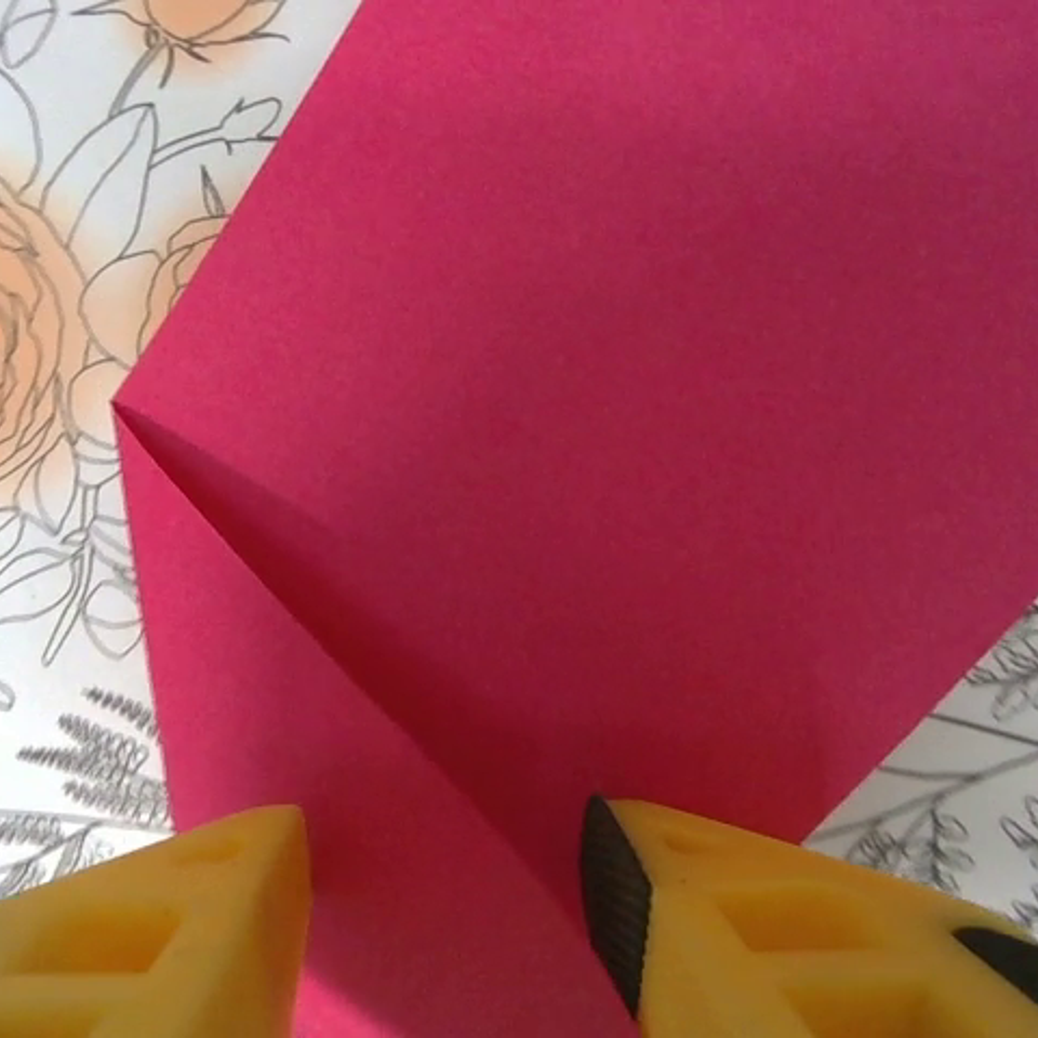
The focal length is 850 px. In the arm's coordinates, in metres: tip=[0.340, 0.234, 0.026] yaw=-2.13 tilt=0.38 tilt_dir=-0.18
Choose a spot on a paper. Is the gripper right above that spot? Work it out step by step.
Paper: pixel (651, 390)
Where the gripper would land: (460, 811)
Gap right in the picture ≈ 0.021 m
Gap up in the picture ≈ 0.049 m
Picture right, in the arm's axes = (cos(yaw), sin(yaw)) = (cos(-2.13), sin(-2.13)) = (-0.531, -0.848)
Picture up, in the arm's axes = (-sin(yaw), cos(yaw)) = (0.848, -0.531)
Move = gap right × picture right + gap up × picture up = 0.021 × (-0.531, -0.848) + 0.049 × (0.848, -0.531) = (0.030, -0.044) m
Goal = tip + move = (0.340, 0.234) + (0.030, -0.044) = (0.370, 0.190) m
Length of the move = √(0.030² + (-0.044)²) = 0.053 m
Lined up (within 0.02 m)? 0.053 ≥ 0.02, so no
